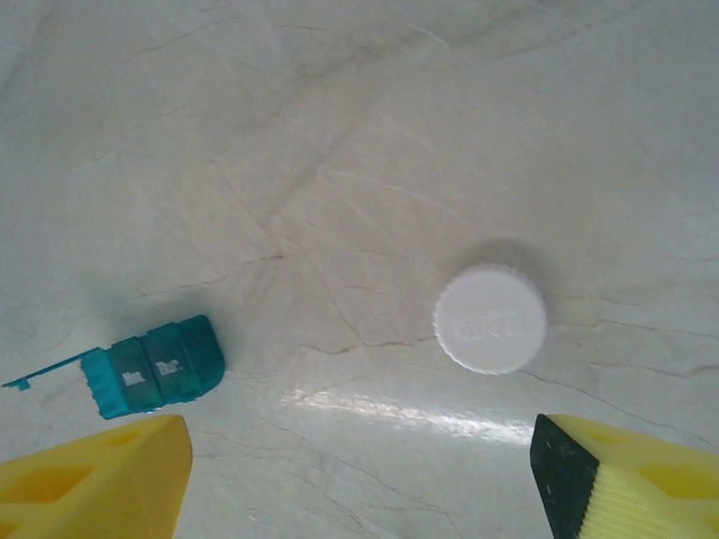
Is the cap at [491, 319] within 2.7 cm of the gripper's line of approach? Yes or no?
No
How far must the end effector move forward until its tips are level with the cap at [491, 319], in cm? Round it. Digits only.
7
